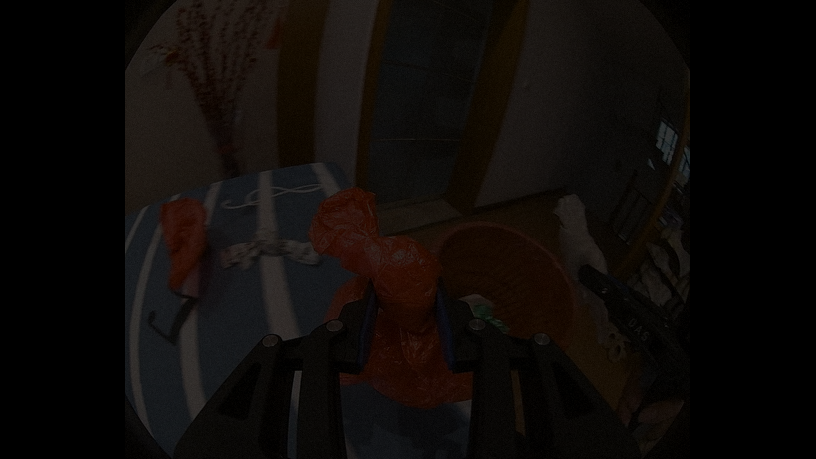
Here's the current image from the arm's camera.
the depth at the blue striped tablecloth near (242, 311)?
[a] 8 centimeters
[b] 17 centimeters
b
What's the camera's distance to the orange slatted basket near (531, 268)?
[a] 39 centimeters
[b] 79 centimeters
a
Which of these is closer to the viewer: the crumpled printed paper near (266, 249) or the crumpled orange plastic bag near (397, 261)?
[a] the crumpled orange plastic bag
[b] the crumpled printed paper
a
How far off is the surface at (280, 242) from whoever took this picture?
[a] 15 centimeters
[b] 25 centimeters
b
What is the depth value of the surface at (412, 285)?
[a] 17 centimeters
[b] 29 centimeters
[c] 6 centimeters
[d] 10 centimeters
d
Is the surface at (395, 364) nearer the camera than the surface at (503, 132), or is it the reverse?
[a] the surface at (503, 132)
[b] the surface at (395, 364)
b
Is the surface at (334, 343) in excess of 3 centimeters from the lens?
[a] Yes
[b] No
a
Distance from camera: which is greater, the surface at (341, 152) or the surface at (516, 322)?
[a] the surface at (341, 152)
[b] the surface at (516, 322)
a
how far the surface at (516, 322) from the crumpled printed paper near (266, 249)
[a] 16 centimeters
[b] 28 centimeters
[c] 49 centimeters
c
